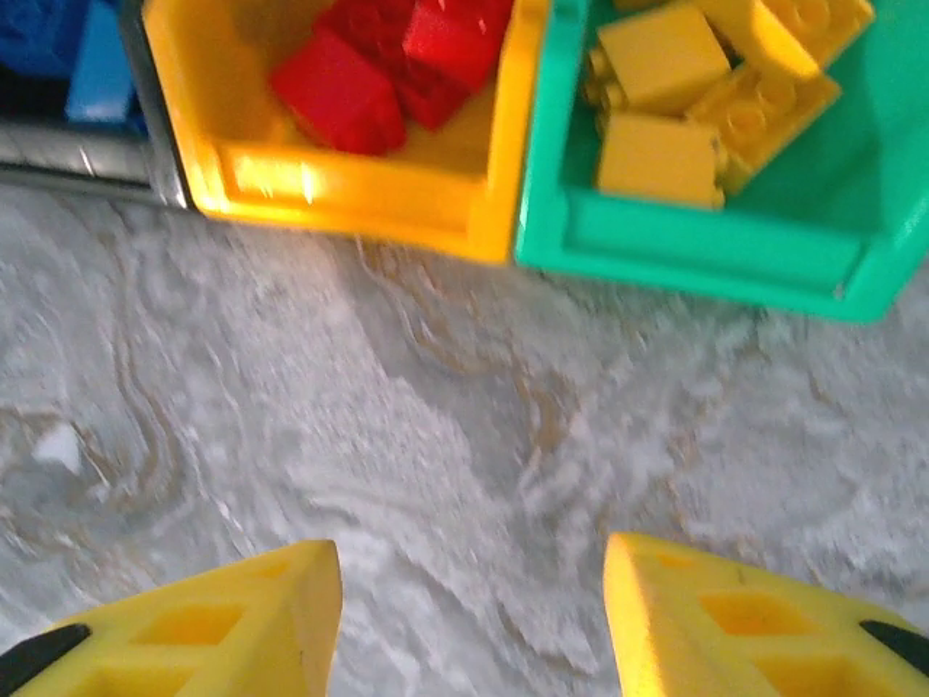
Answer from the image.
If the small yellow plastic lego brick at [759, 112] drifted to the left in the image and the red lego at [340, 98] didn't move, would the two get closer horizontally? yes
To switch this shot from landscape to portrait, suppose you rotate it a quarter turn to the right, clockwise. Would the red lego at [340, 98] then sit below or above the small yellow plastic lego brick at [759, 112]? above
